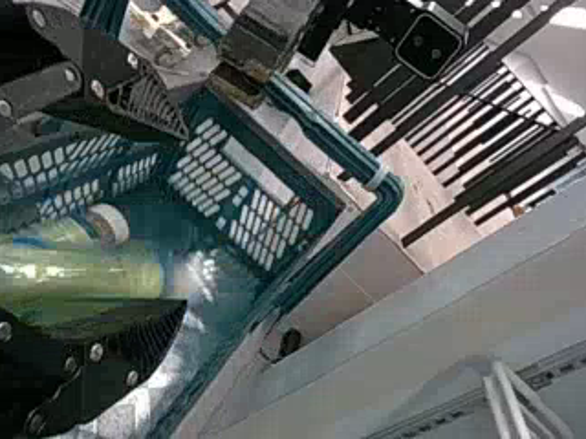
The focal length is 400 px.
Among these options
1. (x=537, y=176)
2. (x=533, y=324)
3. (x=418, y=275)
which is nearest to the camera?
(x=533, y=324)

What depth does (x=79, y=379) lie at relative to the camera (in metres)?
0.122

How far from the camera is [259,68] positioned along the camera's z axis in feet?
0.654

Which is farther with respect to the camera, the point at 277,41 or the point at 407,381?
the point at 407,381

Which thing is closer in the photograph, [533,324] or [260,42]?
[260,42]

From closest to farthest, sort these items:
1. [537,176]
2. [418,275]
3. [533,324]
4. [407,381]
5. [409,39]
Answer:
1. [533,324]
2. [407,381]
3. [409,39]
4. [418,275]
5. [537,176]

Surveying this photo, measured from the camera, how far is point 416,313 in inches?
10.42

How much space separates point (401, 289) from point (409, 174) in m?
1.633

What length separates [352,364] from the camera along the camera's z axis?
11.18 inches

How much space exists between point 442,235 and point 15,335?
5.259 feet

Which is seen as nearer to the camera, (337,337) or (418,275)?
(337,337)

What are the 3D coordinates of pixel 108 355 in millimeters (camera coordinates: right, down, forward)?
(-60, 44, 133)

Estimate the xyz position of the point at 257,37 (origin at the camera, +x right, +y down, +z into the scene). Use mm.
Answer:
(-17, -87, 191)

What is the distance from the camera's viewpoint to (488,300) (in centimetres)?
23.8

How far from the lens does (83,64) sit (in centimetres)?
12.9

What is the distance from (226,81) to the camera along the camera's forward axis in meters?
0.209

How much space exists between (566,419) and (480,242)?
0.146 metres

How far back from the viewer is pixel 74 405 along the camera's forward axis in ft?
0.397

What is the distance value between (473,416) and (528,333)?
0.273 ft

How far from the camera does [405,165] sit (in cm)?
188.9

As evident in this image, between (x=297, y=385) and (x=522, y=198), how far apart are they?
442.0 centimetres

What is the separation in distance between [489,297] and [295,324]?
1066 mm

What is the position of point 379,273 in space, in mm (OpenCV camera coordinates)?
(249, 154, 1119)
